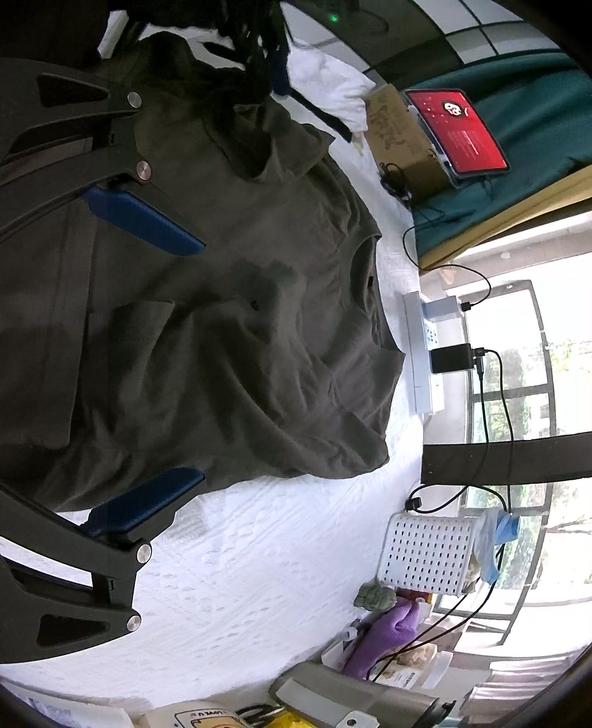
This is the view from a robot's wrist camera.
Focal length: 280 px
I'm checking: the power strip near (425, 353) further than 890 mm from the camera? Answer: no
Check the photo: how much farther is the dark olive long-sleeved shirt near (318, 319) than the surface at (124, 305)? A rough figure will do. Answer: 112 mm
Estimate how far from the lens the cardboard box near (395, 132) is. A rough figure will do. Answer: 406 mm
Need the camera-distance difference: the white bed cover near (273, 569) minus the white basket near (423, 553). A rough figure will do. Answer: -63 mm
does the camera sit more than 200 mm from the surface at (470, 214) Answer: yes
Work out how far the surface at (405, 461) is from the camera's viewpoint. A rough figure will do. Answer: 337 mm
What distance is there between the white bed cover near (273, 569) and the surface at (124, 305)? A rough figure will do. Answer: 207 mm
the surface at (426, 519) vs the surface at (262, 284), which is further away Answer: the surface at (426, 519)
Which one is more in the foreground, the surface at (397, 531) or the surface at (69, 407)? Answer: the surface at (69, 407)
